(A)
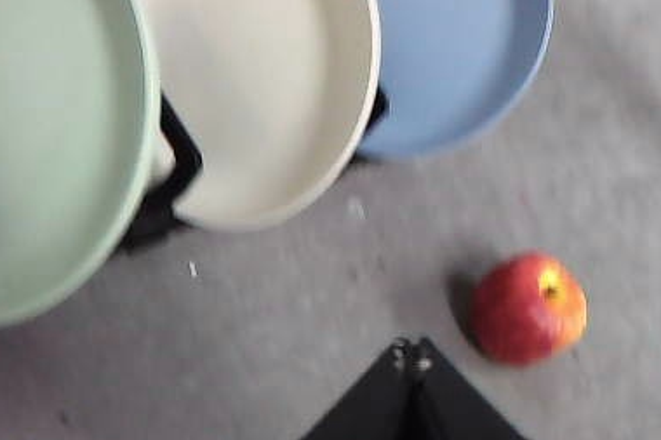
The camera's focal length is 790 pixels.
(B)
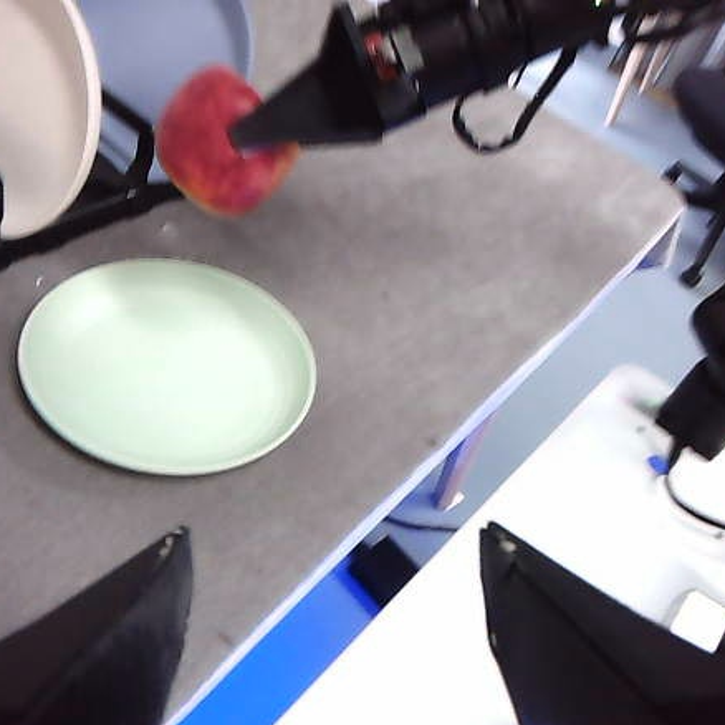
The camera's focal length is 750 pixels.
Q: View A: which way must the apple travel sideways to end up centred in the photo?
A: left
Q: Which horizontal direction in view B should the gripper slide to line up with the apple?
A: left
